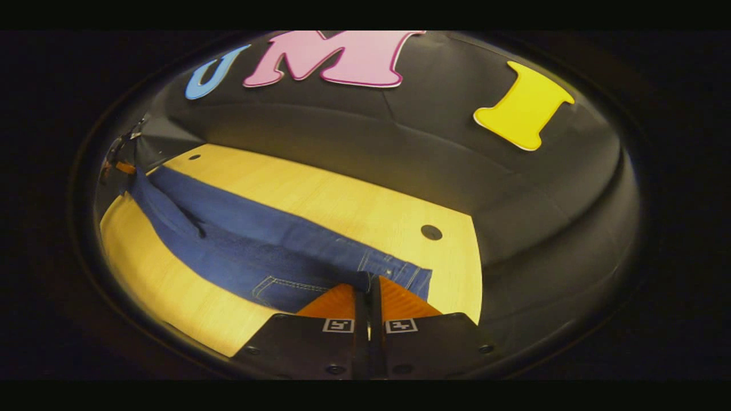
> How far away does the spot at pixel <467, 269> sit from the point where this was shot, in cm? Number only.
34.9
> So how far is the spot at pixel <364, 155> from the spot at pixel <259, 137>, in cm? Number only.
28.7
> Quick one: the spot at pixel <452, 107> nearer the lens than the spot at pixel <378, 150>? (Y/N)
Y
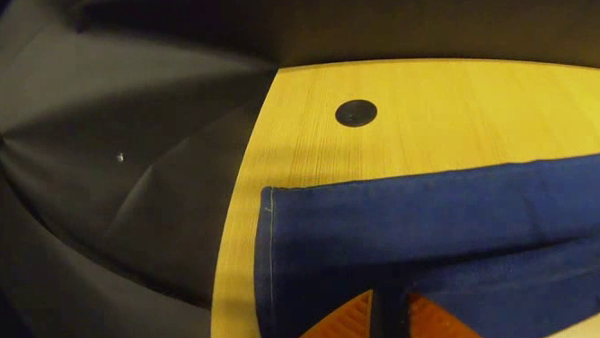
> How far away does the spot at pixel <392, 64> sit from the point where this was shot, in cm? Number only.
40.2
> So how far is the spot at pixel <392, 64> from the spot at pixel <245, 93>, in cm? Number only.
24.5
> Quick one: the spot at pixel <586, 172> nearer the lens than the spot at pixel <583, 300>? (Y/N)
N
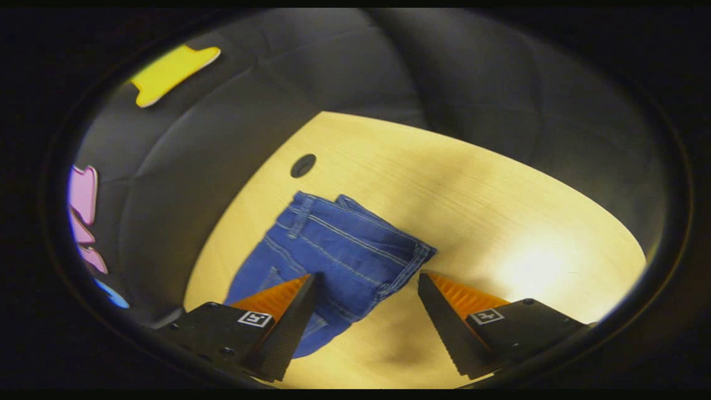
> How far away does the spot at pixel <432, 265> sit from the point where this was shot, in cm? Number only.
15.5
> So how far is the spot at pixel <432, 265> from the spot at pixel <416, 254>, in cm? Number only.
1.8
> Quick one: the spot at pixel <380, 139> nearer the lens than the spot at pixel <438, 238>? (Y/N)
N
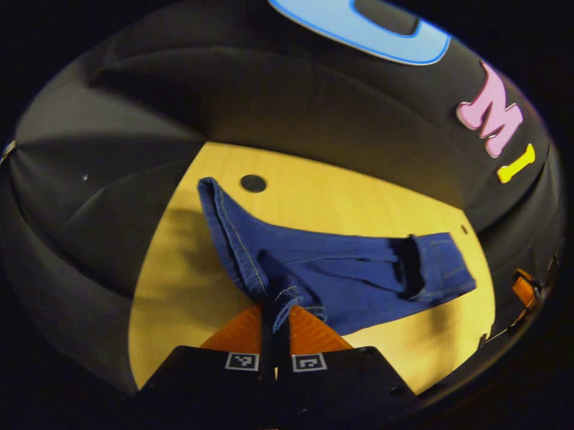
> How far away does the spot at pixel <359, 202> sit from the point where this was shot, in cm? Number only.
41.4
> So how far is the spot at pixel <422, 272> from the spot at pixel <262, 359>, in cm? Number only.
33.3
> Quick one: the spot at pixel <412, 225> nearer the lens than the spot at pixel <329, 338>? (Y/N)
N
